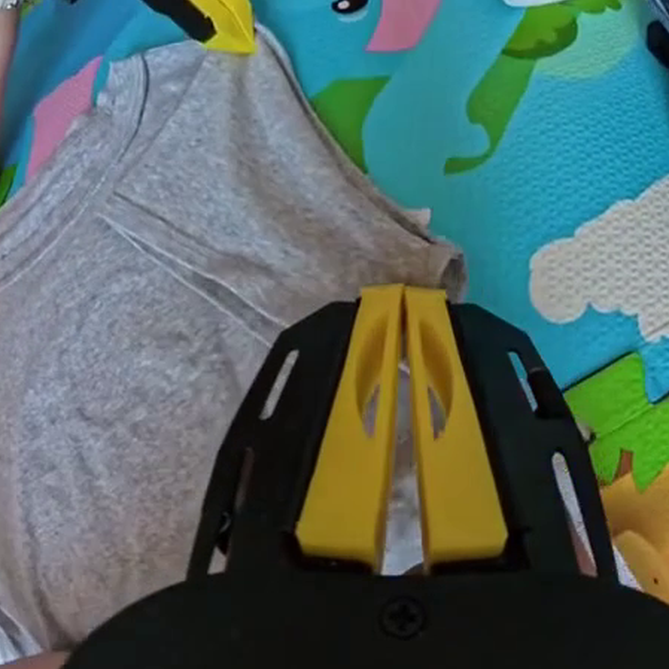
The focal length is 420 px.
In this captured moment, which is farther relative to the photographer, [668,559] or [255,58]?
[255,58]

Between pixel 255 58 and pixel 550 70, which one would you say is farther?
pixel 255 58

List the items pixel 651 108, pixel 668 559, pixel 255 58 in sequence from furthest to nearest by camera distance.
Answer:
1. pixel 255 58
2. pixel 651 108
3. pixel 668 559

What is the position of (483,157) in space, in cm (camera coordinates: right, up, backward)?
(8.0, 9.7, -20.6)

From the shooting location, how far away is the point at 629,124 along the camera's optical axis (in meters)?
0.186

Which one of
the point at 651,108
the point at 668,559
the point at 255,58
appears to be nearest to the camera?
the point at 668,559

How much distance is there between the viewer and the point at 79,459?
238 mm

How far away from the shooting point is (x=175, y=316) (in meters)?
0.235

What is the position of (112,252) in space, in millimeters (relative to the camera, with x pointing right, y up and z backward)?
(-147, 50, -255)

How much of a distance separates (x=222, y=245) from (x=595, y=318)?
0.666ft

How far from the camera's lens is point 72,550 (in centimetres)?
23.1

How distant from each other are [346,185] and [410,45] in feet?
0.376

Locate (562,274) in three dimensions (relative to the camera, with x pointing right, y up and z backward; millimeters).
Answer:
(112, 29, -186)

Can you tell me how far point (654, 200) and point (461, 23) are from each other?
0.172 meters

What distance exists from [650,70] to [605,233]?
0.436ft

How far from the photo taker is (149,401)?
23.1 cm

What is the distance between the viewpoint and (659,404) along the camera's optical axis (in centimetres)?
16.2

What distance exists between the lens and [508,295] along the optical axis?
7.55 inches

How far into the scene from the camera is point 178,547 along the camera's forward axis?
0.213m

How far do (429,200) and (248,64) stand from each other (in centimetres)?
16.2

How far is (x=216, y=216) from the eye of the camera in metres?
0.235

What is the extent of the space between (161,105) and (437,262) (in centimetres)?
23.3
